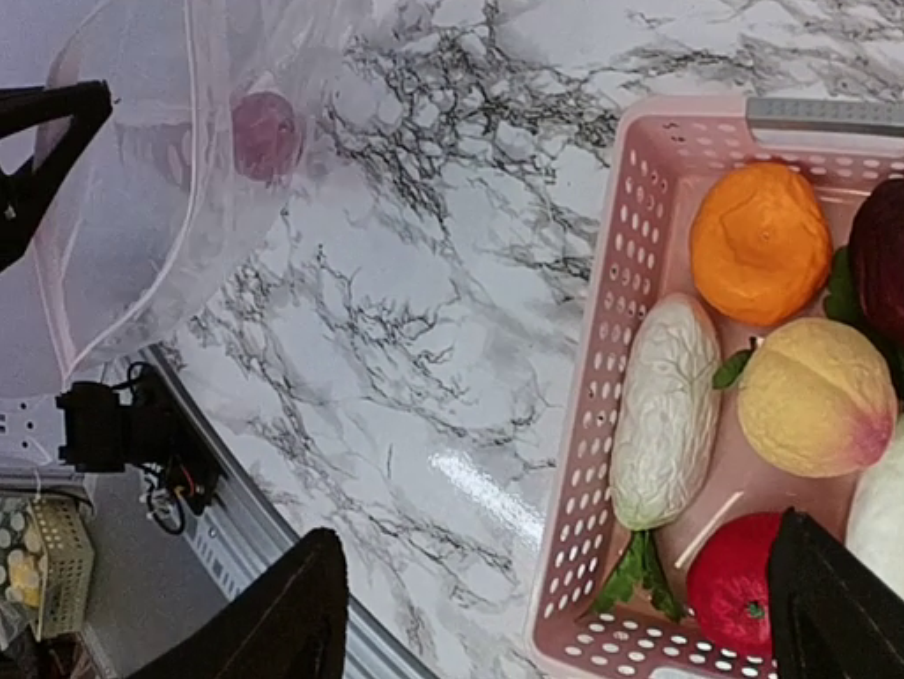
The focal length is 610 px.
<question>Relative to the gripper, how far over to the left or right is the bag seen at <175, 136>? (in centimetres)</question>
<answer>16.9 cm left.</answer>
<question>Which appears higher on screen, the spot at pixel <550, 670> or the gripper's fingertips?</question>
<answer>The gripper's fingertips.</answer>
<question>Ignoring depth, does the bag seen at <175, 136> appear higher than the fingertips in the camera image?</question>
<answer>Yes.</answer>
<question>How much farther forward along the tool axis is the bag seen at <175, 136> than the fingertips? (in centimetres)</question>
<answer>17.8 cm.</answer>
